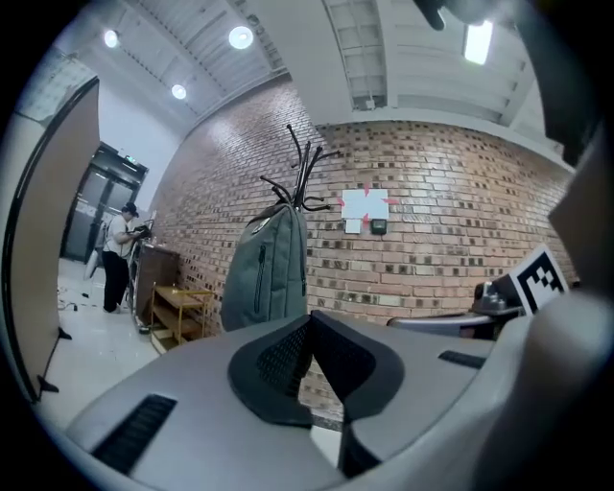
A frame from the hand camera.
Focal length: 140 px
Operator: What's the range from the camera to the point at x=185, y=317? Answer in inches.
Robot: 40.0 in
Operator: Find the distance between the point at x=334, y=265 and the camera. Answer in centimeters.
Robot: 83.0 cm
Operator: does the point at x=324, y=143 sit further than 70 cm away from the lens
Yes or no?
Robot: yes
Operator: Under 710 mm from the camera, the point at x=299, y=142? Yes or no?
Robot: no
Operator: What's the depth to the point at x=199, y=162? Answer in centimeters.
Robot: 199.6 cm
